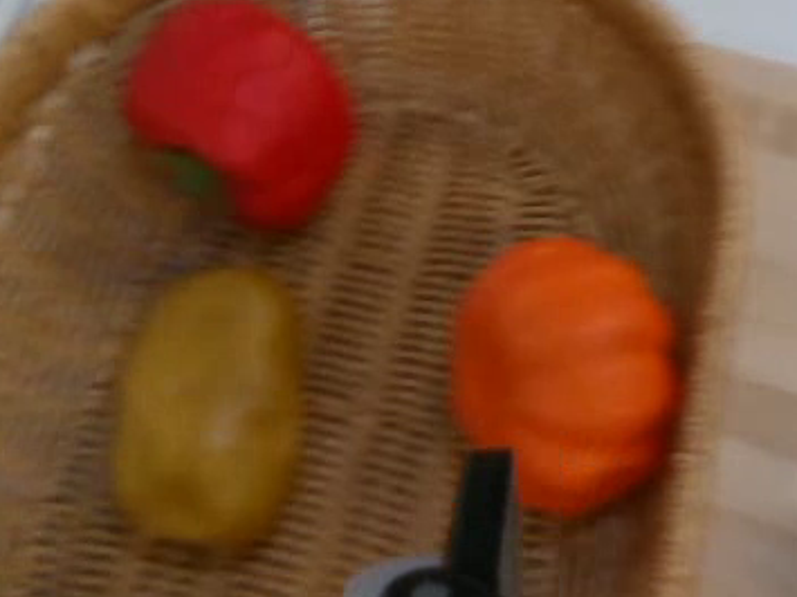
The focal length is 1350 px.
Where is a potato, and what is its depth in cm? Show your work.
Position in the image: (205, 407)
Edges: (199, 546), (219, 269)
Apparent size = sqrt((219 - 199)^2 + (546 - 269)^2) = 278 px
Physical size ≈ 8.6 cm
Depth = focal length * physical size / apparent size = 1350 * 8.6 / 278 = 41.8 cm
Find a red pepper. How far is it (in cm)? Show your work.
Position in the image: (243, 111)
Edges: (154, 32), (338, 175)
Apparent size = sqrt((338 - 154)^2 + (175 - 32)^2) = 233 px
Physical size ≈ 7.8 cm
Depth = focal length * physical size / apparent size = 1350 * 7.8 / 233 = 45.2 cm
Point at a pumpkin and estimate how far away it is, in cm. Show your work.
Position in the image: (564, 369)
Edges: (566, 236), (566, 517)
Apparent size = 517 - 236 = 281 px
Physical size ≈ 8.3 cm
Depth = focal length * physical size / apparent size = 1350 * 8.3 / 281 = 39.9 cm
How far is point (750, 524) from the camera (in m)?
0.44
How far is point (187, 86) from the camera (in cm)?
45.2
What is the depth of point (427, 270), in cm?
48.6
